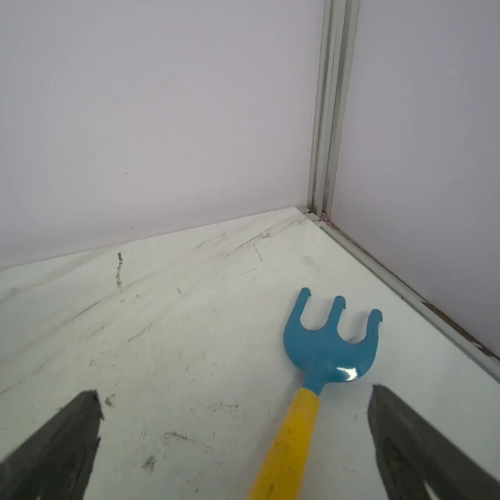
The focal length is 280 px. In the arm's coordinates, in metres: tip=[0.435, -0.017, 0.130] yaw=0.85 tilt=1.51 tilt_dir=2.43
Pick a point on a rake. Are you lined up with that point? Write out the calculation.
Rake: pixel (327, 351)
Spot straight below the gripper: below the picture
Offset right in the picture ≈ 0.069 m
Offset up in the picture ≈ 0.093 m
Picture right, in the arm's axes = (cos(yaw), sin(yaw)) = (cos(0.85), sin(0.85)) = (0.660, 0.751)
Picture up, in the arm's axes = (-sin(yaw), cos(yaw)) = (-0.751, 0.660)
Move = offset right * picture right + offset up * picture up = 0.069 * (0.660, 0.751) + 0.093 * (-0.751, 0.660) = (-0.024, 0.113) m
Target = tip + move = (0.435, -0.017) + (-0.024, 0.113) = (0.411, 0.096) m
Length of the move = sqrt((-0.024)^2 + 0.113^2) = 0.116 m
Lined up (within 0.02 m)? 0.116 >= 0.02, so no
